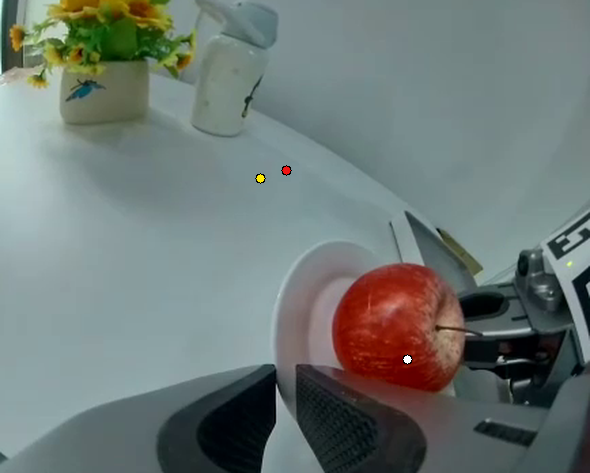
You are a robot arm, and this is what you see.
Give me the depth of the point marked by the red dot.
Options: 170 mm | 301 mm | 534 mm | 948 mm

301 mm

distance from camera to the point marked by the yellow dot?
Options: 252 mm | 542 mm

252 mm

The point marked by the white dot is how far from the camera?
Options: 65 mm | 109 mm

109 mm

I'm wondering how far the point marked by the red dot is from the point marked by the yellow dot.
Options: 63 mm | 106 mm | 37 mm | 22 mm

63 mm

